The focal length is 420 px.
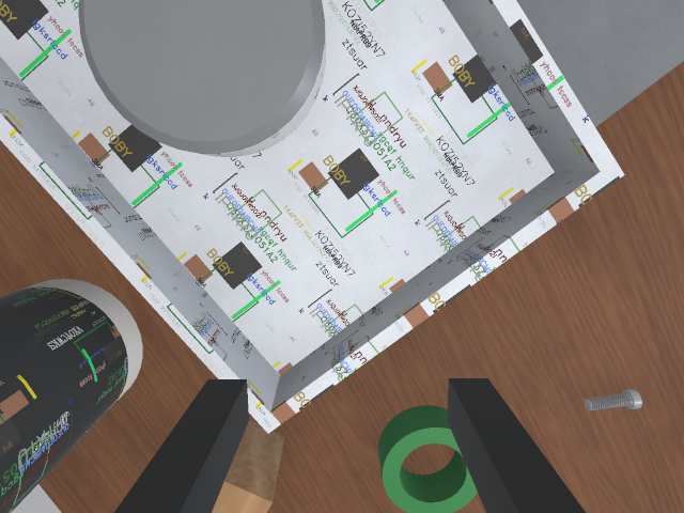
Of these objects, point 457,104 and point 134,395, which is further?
point 134,395

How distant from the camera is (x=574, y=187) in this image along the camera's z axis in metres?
0.159

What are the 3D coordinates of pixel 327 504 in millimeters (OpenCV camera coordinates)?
(-8, 132, 222)

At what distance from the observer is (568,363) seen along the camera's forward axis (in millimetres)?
209

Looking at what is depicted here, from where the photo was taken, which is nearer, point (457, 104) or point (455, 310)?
point (457, 104)

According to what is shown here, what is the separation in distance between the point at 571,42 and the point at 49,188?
0.704ft

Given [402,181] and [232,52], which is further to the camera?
[402,181]

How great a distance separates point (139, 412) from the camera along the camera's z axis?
0.687 feet

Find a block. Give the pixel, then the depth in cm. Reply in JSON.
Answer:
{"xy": [251, 472], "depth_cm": 18.0}

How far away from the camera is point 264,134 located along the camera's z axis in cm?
15.1

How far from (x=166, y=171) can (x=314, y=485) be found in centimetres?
17.4

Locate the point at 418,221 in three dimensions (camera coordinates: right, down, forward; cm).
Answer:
(3.5, -1.6, 19.1)

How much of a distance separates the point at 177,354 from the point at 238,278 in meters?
0.051

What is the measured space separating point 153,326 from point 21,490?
0.083m

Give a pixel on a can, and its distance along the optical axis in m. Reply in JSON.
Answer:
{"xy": [207, 68], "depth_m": 0.144}

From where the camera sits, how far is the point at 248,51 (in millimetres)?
143

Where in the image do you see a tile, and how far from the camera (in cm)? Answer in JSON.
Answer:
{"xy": [609, 46], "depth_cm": 17.5}

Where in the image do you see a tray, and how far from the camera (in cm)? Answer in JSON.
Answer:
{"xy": [330, 204], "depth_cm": 18.8}

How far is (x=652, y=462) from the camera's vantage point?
221mm

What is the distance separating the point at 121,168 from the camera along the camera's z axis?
0.602ft

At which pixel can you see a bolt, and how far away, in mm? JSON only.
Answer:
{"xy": [616, 401], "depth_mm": 206}

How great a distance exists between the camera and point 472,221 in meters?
0.191
